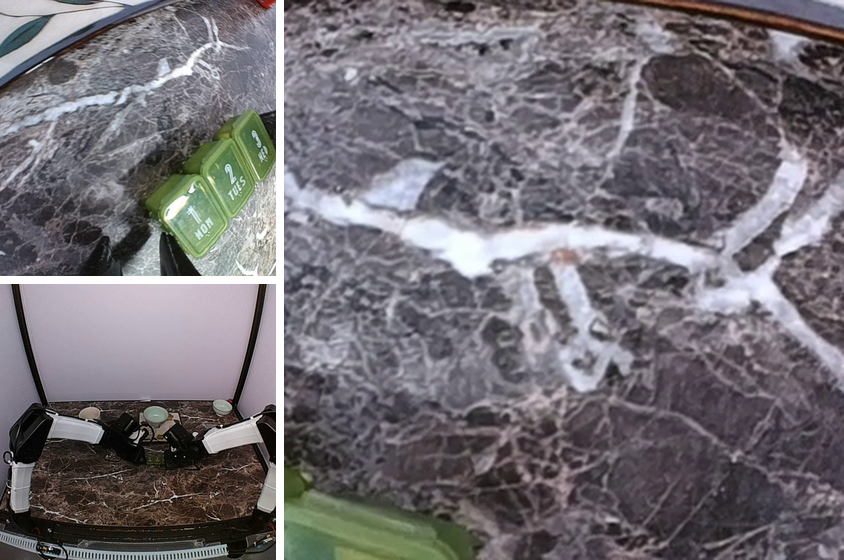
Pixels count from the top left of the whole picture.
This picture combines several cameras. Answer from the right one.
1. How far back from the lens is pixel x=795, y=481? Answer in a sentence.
That's 93 mm.
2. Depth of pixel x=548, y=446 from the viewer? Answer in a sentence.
The camera is 96 mm from pixel x=548, y=446.
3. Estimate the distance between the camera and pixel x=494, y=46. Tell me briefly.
About 105 mm.
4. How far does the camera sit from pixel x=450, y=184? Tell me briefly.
Depth: 102 mm.
